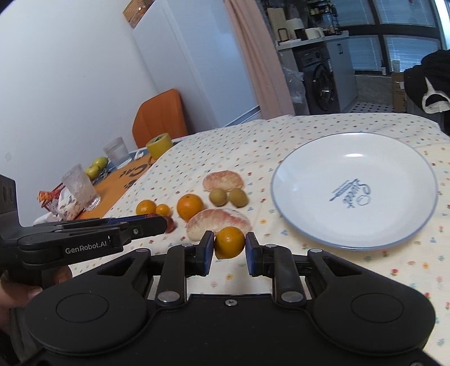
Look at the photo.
gripper aperture needed for the small orange @ <189, 205>?
0.040 m

Now find how far the white plate @ <357, 191> is from the pale pomelo segment @ <211, 219>.
0.192 m

